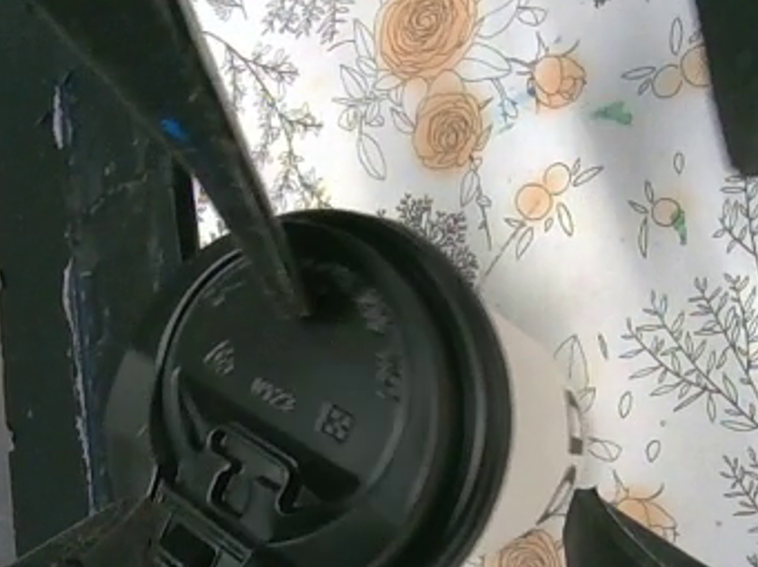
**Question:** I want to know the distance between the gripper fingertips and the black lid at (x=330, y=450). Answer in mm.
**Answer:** 20

